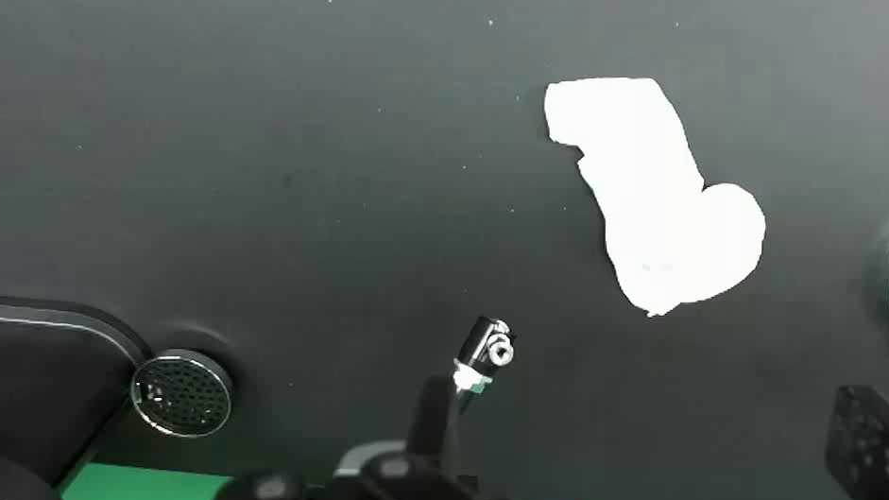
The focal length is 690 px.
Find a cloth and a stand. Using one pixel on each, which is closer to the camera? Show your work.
Cloth: at (650, 200), depth ~ 60.4 cm
Stand: at (481, 349), depth ~ 49.3 cm
Compare the depths: 49.3 < 60.4
Answer: stand
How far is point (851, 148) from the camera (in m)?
0.591
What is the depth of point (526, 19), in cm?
53.2
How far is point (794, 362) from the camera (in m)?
0.694
